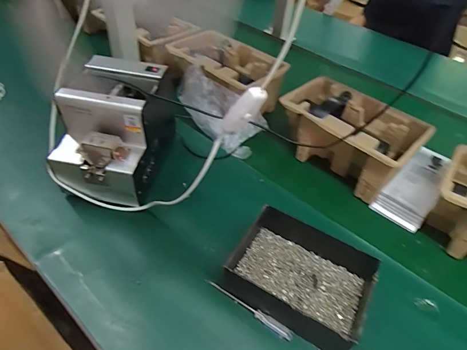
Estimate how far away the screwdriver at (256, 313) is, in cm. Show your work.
Opposite edges: (209, 280), (289, 340)
Actual size across the line of sight ≈ 12.4 cm
Apparent size = sqrt((289 - 209)^2 + (340 - 280)^2) = 100 px
Focal length ≈ 330 px
Distance = focal length * actual size / apparent size = 330 * 12.4 / 100 = 40.9 cm
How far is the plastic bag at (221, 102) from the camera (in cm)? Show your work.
Opposite edges: (177, 87), (251, 152)
Actual size across the line of sight ≈ 18.4 cm
Apparent size = sqrt((251 - 177)^2 + (152 - 87)^2) = 98 px
Distance = focal length * actual size / apparent size = 330 * 18.4 / 98 = 62.0 cm
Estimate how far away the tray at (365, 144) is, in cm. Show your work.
Opposite edges: (285, 94), (402, 167)
Actual size across the line of sight ≈ 24.8 cm
Apparent size = sqrt((402 - 285)^2 + (167 - 94)^2) = 138 px
Distance = focal length * actual size / apparent size = 330 * 24.8 / 138 = 59.3 cm
